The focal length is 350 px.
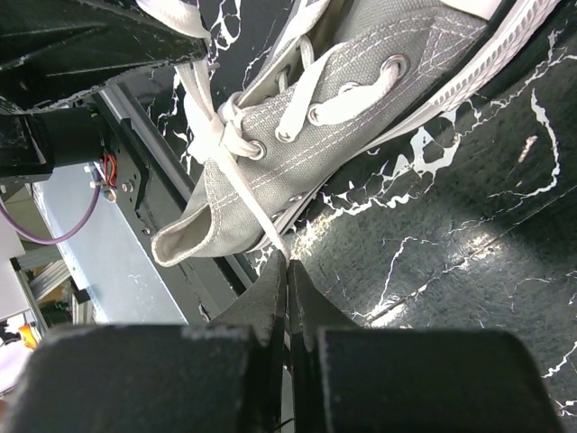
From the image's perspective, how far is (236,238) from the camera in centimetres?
18.6

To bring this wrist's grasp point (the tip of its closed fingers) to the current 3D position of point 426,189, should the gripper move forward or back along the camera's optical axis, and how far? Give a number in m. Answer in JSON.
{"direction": "forward", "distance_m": 0.023}

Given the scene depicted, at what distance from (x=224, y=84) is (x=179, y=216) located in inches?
5.90

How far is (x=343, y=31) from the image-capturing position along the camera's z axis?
135 mm

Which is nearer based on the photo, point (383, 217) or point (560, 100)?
point (560, 100)

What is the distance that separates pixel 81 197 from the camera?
57.2 cm

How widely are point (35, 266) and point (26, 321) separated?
0.330 metres

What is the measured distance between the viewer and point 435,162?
0.165 metres

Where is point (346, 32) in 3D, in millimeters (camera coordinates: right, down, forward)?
(21, -71, 132)

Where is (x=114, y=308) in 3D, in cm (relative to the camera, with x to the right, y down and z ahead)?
(-31.8, 15.7, 62.6)

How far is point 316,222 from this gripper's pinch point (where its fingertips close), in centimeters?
8.4

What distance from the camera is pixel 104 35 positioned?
5.11 inches

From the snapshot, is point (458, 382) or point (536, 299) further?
point (536, 299)

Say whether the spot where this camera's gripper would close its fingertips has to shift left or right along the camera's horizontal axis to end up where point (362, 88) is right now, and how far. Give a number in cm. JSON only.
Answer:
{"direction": "right", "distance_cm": 2.6}

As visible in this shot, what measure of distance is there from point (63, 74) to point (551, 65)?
0.190m

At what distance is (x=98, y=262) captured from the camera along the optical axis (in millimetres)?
606

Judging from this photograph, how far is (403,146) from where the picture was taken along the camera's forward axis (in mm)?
174

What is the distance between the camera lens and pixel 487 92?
14.2 centimetres

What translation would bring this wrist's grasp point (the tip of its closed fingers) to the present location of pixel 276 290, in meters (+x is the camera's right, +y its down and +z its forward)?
(-0.003, 0.001, -0.045)

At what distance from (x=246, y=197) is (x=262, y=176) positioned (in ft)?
0.045

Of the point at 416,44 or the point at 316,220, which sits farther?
the point at 316,220

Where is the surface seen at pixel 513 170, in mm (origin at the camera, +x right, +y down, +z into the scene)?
(91, -21, 144)

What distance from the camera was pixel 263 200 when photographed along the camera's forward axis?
166 mm

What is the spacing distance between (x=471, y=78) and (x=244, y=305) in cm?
11.7

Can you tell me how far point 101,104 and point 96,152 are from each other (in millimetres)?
54

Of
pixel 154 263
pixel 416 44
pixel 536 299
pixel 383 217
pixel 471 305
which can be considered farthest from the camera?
pixel 154 263

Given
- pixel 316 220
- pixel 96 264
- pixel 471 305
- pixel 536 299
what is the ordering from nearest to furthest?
pixel 536 299, pixel 471 305, pixel 316 220, pixel 96 264
